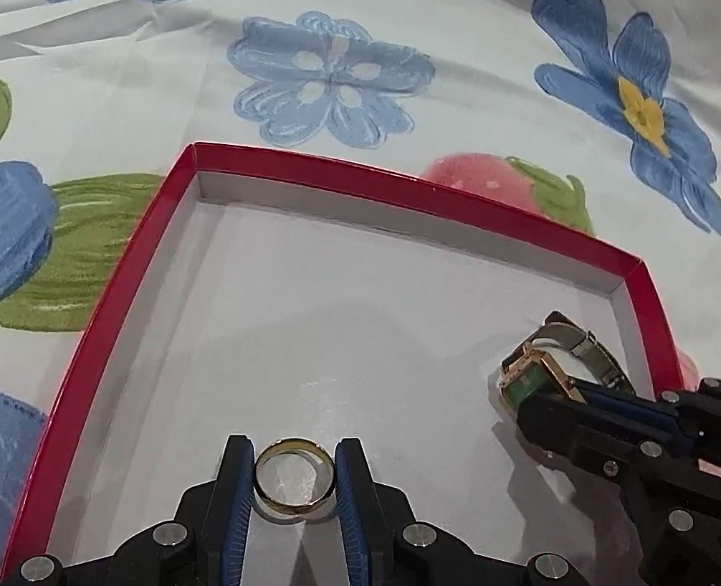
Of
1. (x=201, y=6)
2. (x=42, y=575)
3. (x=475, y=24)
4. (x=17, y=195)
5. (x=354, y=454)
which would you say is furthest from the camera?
(x=475, y=24)

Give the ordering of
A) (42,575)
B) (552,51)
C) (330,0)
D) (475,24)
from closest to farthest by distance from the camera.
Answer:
(42,575) < (330,0) < (475,24) < (552,51)

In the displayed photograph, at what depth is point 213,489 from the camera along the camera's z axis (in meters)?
0.087

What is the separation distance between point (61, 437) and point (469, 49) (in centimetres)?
30.3

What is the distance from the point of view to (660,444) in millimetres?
98

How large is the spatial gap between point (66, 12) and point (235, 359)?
0.226 metres

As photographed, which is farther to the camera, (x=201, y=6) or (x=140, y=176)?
(x=201, y=6)

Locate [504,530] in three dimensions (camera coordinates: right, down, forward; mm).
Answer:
(49, 73, 122)

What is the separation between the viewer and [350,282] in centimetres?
16.1

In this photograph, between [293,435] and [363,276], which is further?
[363,276]

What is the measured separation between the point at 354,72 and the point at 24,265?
0.189 meters

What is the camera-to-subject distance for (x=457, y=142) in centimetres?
21.7

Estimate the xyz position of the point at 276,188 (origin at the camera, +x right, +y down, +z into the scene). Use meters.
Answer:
(-0.033, -0.042, 0.171)

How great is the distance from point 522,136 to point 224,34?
172 mm

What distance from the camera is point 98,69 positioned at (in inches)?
6.96

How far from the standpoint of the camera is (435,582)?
6.2cm

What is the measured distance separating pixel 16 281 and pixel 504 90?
0.897 ft

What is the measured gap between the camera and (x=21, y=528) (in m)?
0.069

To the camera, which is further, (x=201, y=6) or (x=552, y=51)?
(x=552, y=51)

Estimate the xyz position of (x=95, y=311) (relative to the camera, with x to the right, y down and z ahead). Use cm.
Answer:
(-7.2, 0.4, 10.6)

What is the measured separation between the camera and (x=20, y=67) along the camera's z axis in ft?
0.529

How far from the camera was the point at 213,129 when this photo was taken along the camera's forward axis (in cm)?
18.7

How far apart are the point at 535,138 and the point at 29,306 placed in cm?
25.9
